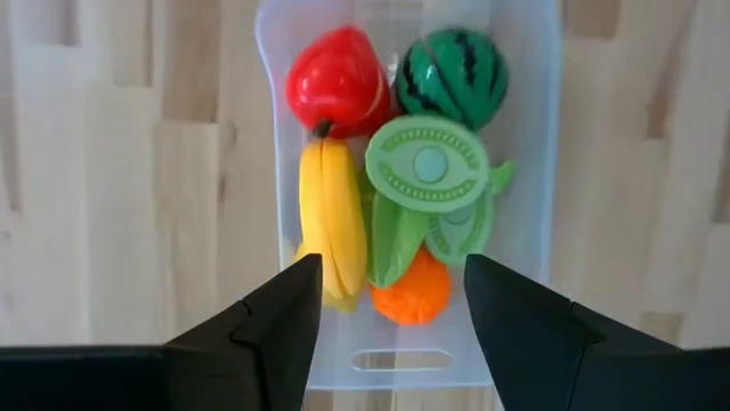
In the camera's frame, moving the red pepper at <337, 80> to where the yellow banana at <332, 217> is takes 0 cm to the left, 7 cm down and 0 cm back.
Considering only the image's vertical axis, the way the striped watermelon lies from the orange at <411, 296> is up.
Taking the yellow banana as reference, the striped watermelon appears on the right side in the photo.
